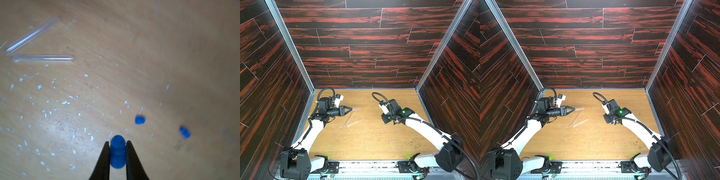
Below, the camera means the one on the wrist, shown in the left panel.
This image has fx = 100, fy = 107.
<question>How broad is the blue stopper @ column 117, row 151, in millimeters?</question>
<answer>12 mm</answer>
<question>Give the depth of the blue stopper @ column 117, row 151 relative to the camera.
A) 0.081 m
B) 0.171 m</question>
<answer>A</answer>
